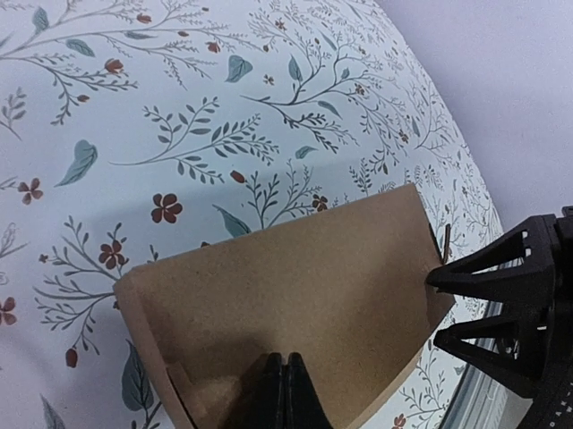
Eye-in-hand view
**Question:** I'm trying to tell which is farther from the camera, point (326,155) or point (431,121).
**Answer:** point (431,121)

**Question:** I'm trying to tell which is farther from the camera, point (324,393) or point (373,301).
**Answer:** point (373,301)

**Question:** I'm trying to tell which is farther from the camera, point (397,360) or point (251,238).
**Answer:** point (397,360)

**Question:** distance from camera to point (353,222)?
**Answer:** about 0.14 meters

